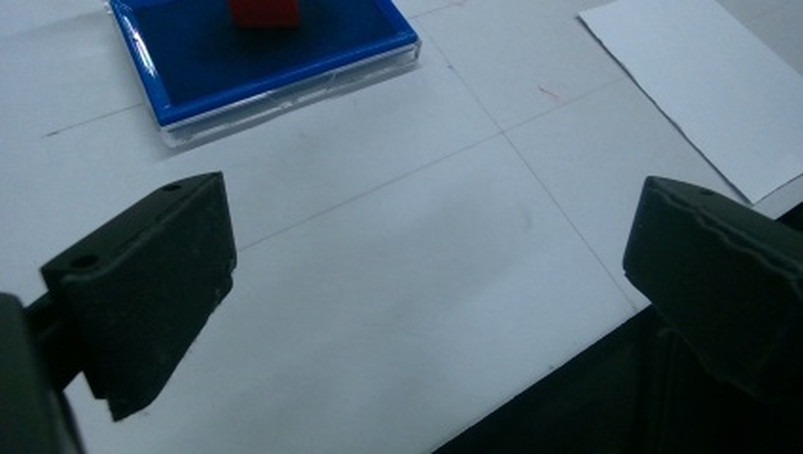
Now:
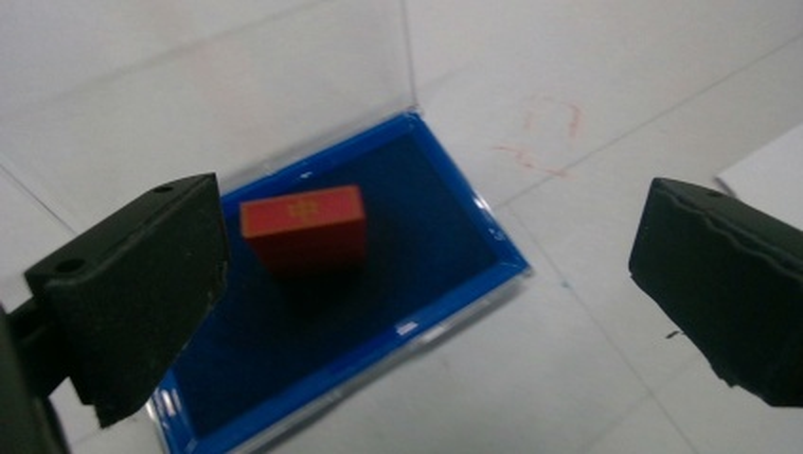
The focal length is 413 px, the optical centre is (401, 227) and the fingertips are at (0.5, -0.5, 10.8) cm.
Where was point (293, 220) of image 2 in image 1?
out of view
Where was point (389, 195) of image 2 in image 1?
out of view
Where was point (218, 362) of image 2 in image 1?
[189, 67]
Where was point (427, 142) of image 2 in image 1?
out of view
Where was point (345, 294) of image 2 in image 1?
[283, 41]
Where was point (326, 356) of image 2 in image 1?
[266, 72]
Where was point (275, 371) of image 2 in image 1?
[229, 76]
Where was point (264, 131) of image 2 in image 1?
out of view
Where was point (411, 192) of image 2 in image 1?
out of view
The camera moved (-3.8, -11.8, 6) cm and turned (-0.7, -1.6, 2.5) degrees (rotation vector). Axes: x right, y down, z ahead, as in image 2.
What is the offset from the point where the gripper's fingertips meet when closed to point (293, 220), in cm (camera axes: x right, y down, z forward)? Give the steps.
Match in image 1: out of view, so can't triangulate
Depth by eye ≈ 11.5 cm
Right of the camera = (x - centre x) * depth / focal length = (293 - 401) * 11.5 / 413 = -3.0 cm
Down from the camera = (y - centre y) * depth / focal length = (220 - 227) * 11.5 / 413 = -0.2 cm
From the fingertips = (right, down, depth) - fingertips = (-3.0, -0.2, 11.5) - (0.5, -0.5, 10.8) = (-3.5, 0.3, 0.7) cm
Between the fingers? maybe
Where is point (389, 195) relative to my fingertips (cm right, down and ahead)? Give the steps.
Match in image 1: out of view, so can't triangulate
Depth by eye ≈ 16.4 cm
Right of the camera = (x - centre x) * depth / focal length = (389 - 401) * 16.4 / 413 = -0.5 cm
Down from the camera = (y - centre y) * depth / focal length = (195 - 227) * 16.4 / 413 = -1.3 cm
From the fingertips = (right, down, depth) - fingertips = (-0.5, -1.3, 16.4) - (0.5, -0.5, 10.8) = (-1.0, -0.8, 5.6) cm
Between the fingers? no
